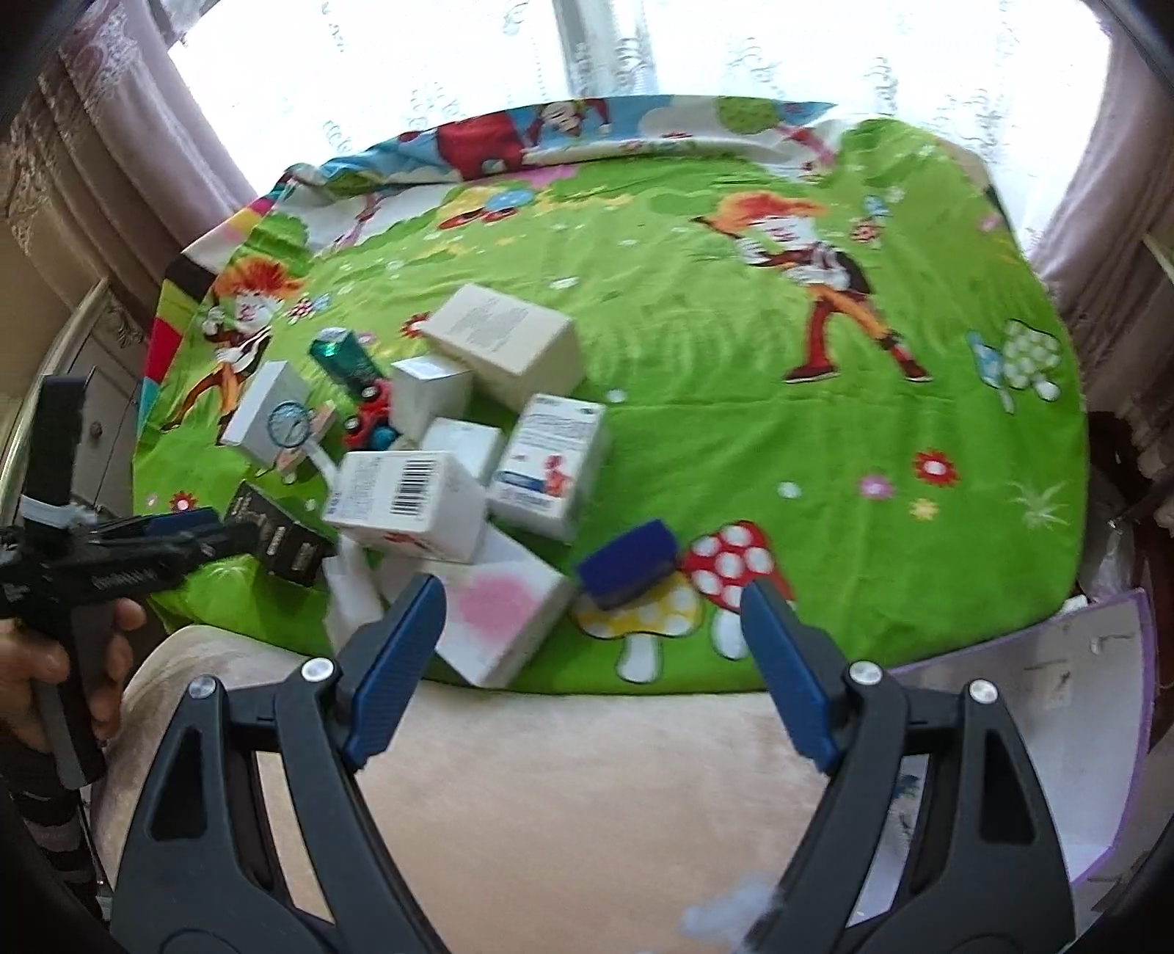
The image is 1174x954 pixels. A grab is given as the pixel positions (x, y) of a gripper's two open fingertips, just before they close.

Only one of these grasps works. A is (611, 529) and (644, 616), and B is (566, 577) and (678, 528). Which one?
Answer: A

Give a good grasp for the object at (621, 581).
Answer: [[609, 533], [654, 609]]

